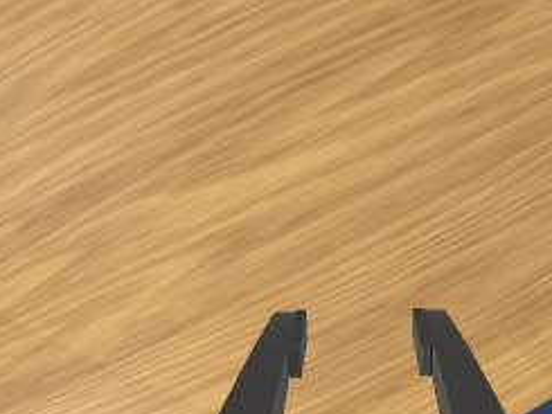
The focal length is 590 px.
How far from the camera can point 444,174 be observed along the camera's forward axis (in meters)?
0.241

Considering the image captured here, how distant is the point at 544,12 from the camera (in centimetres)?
23.7

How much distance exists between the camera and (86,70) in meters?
0.252

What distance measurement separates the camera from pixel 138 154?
25.0 centimetres

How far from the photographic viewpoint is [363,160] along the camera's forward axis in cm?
24.3

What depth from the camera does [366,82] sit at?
0.243 m

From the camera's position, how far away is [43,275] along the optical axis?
25.4cm

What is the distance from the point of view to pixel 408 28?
242 mm
